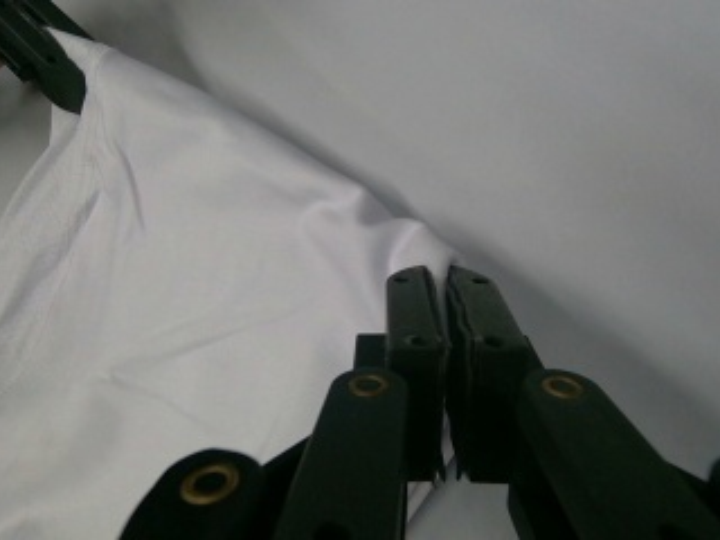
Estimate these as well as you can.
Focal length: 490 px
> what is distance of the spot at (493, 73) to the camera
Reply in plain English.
The spot at (493, 73) sits 14.4 centimetres from the camera.
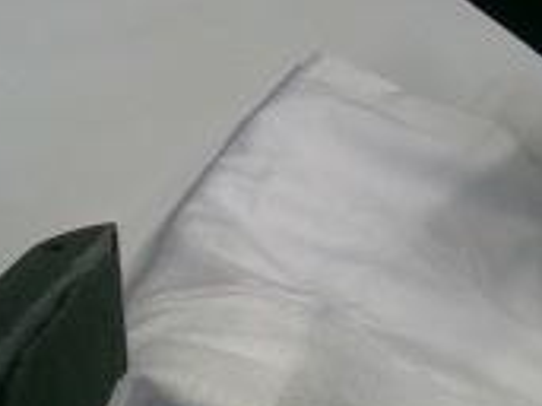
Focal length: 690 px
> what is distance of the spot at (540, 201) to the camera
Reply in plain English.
The spot at (540, 201) sits 29.8 centimetres from the camera.
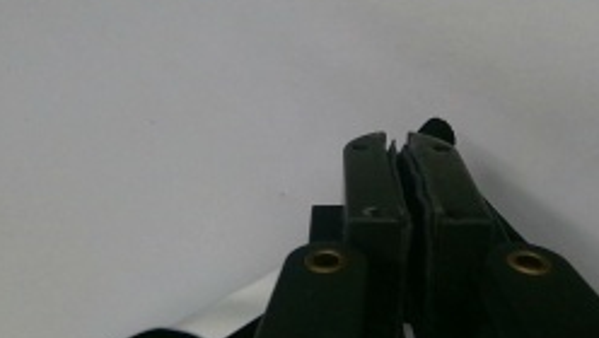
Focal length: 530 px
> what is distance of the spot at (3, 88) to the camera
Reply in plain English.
The spot at (3, 88) sits 21.0 centimetres from the camera.
